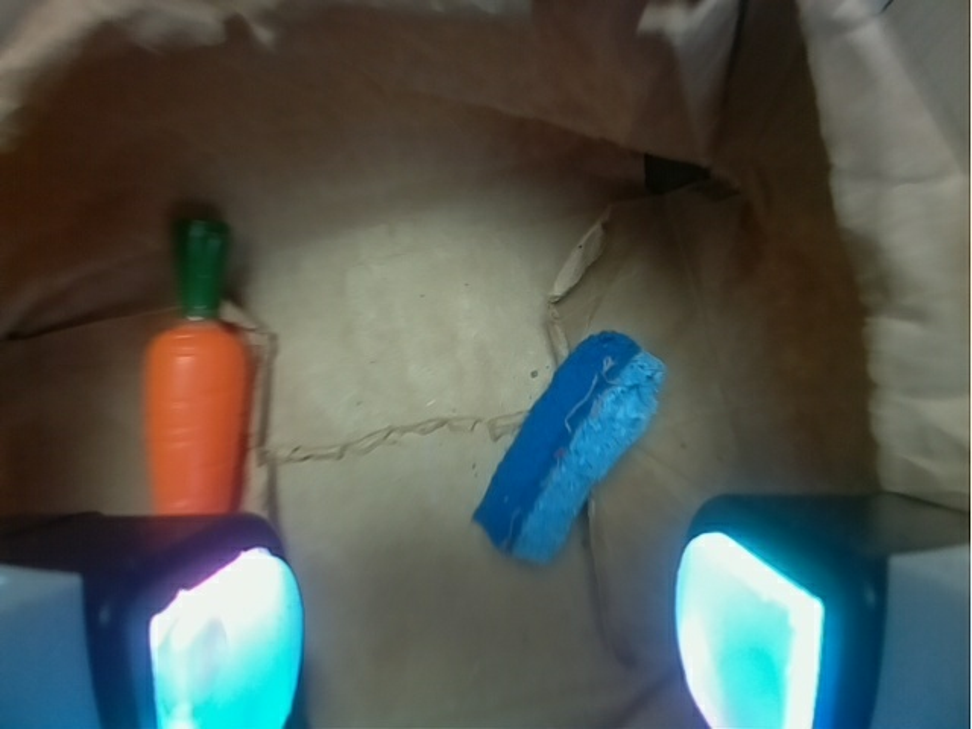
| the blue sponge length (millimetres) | 68 |
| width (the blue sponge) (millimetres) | 28 |
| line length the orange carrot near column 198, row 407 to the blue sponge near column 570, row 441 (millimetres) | 109 |
